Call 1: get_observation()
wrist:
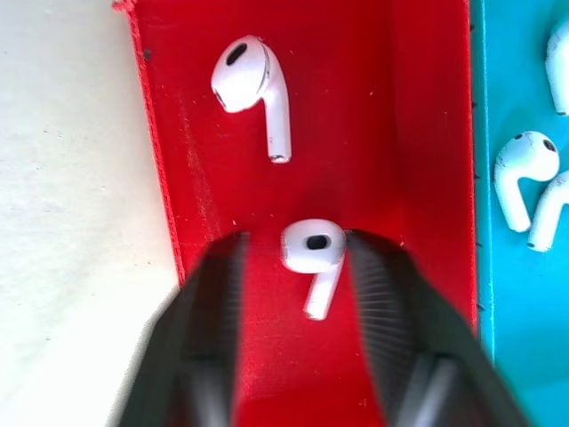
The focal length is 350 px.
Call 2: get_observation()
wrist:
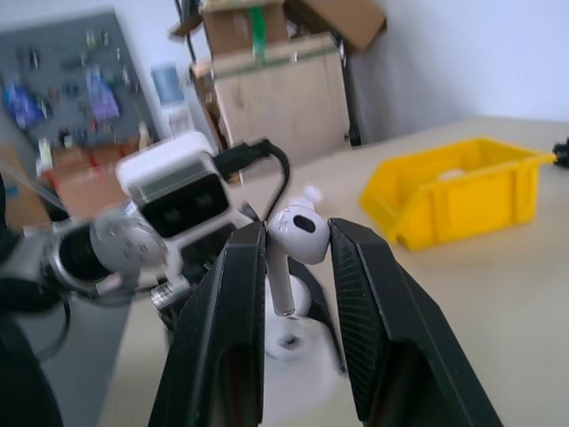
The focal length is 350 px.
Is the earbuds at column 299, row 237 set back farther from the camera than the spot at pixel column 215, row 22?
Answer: no
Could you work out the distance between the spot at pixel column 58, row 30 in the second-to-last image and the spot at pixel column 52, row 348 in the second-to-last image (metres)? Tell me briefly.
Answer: Just about 0.109 m.
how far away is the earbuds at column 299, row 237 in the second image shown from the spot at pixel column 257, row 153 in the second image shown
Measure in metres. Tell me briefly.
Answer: roughly 0.105 m
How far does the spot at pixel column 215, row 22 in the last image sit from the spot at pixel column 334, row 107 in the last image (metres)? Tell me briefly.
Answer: Close to 0.399 m.
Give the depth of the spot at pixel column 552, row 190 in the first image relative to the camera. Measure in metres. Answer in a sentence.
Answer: The camera is 0.124 m from the spot at pixel column 552, row 190 in the first image.
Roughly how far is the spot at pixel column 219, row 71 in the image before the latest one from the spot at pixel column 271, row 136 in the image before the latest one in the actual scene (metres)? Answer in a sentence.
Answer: It's about 0.023 m.
